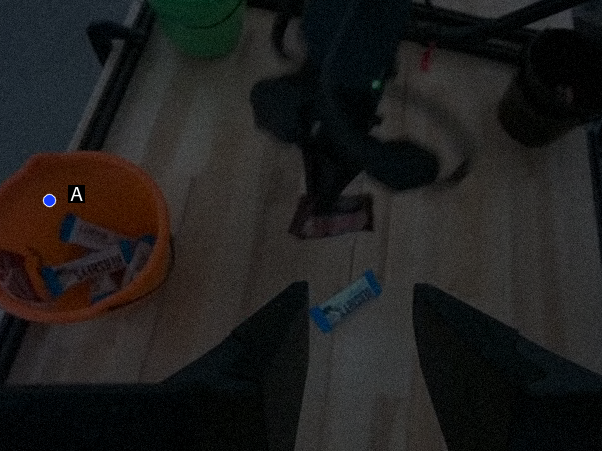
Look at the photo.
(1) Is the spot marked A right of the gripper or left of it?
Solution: left
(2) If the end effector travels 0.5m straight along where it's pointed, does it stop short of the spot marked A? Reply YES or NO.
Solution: NO
